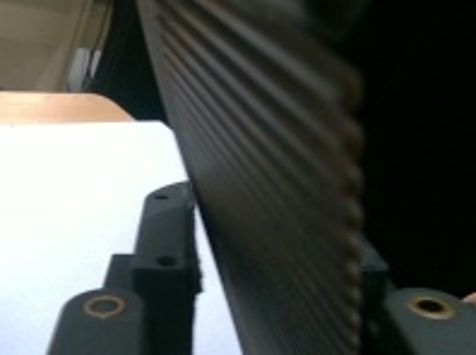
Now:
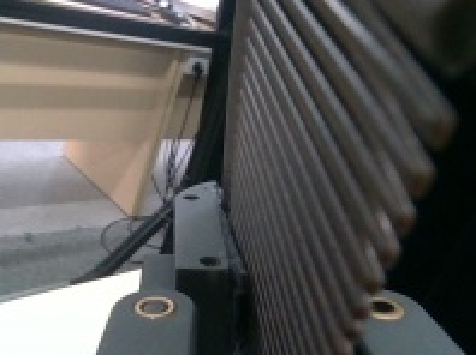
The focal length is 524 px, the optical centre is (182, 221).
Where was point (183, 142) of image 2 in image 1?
[96, 53]
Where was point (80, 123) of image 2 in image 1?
out of view
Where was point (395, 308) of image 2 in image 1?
on the gripper
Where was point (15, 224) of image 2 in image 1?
out of view
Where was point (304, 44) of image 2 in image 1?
on the gripper
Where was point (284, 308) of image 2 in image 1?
on the gripper
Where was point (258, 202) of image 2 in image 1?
on the gripper
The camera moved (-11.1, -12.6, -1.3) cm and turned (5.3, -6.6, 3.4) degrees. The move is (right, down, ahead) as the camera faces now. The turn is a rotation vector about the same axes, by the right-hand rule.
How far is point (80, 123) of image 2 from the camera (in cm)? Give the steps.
Match in image 1: out of view, so can't triangulate
Estimated depth ≈ 174.4 cm
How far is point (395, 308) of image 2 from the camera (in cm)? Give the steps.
Match in image 1: it moves with the camera, so can't triangulate
Estimated depth ≈ 7.5 cm
